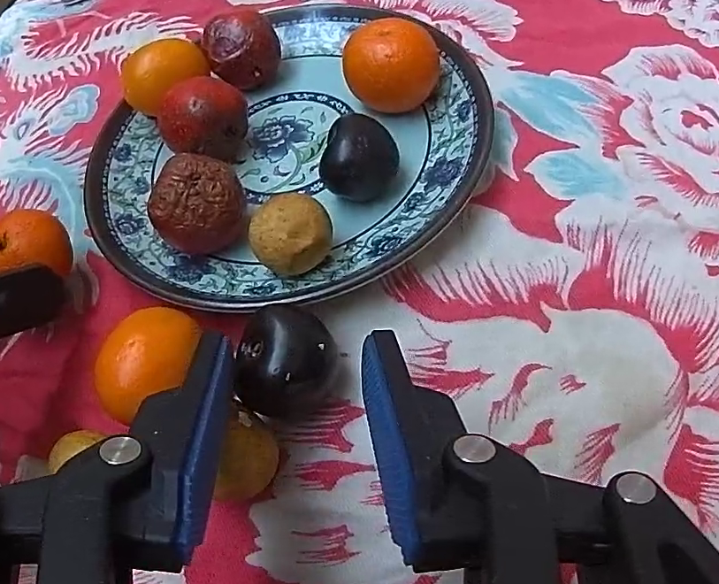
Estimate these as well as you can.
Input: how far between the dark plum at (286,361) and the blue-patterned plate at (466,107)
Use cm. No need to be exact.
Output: 11 cm
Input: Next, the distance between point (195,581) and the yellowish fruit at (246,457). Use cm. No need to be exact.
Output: 4 cm
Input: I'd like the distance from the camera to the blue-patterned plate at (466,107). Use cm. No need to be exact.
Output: 18 cm
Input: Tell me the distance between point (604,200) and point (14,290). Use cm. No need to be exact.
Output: 18 cm
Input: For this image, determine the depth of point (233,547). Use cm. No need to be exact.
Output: 13 cm
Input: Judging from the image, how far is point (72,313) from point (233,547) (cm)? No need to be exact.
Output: 10 cm
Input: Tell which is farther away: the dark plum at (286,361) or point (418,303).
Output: point (418,303)
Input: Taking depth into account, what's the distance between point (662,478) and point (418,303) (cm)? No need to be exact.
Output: 9 cm
